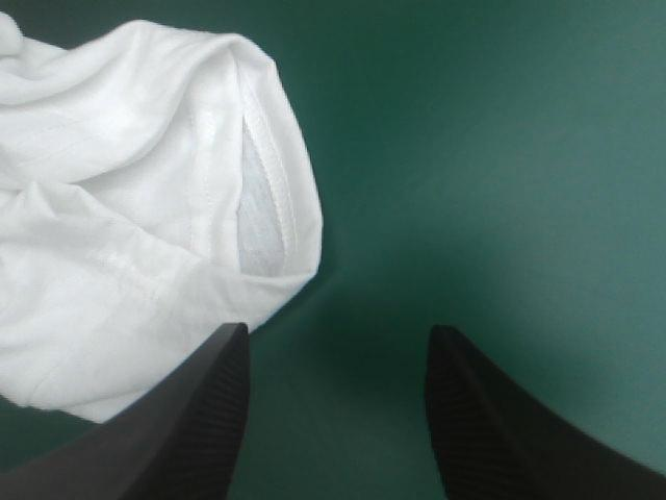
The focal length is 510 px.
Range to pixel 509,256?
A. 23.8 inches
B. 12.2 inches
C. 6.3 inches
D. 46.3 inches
C
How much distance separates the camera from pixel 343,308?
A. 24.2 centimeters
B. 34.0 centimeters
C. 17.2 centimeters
C
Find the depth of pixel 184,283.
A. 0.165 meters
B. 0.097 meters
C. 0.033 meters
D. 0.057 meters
A
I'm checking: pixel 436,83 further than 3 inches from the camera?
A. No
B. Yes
B
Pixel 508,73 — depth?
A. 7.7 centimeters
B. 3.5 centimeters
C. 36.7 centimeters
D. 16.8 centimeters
D
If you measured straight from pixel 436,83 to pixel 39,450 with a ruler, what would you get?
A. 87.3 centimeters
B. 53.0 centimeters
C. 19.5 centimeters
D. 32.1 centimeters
C
